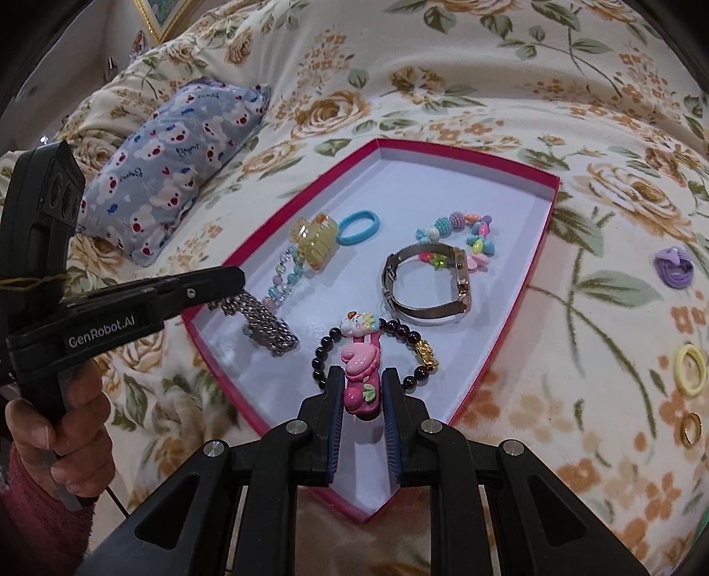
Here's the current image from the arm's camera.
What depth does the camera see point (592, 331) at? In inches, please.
around 4.8 in
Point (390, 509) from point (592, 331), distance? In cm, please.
around 15.5 cm
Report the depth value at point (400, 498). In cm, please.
around 10.9 cm
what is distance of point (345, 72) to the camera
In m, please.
around 0.400 m
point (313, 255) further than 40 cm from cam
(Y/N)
N
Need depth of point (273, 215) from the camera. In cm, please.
around 23.7 cm
